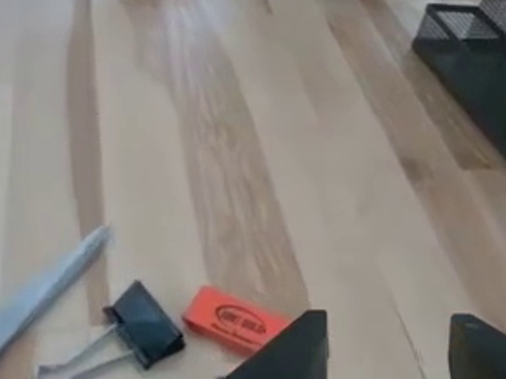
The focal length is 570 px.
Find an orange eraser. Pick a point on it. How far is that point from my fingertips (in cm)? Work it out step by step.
Where the fingertips would meet: pixel (392, 332), depth ~ 10.9 cm
Orange eraser: pixel (225, 319), depth ~ 24.6 cm
Ahead = object depth - fingertip depth = 24.6 - 10.9 = 13.7 cm
Right of the fingertips ~ -5.9 cm
Down from the fingertips ~ 1.8 cm
Straight-line distance = sqrt(ahead**2 + right**2 + down**2) = sqrt(13.7**2 + (-5.9)**2 + 1.8**2) = 15.0 cm
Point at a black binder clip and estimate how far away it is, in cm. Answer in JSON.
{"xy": [145, 327], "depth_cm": 23.1}
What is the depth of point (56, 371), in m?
0.220
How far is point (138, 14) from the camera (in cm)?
39.7
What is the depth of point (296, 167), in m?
0.333
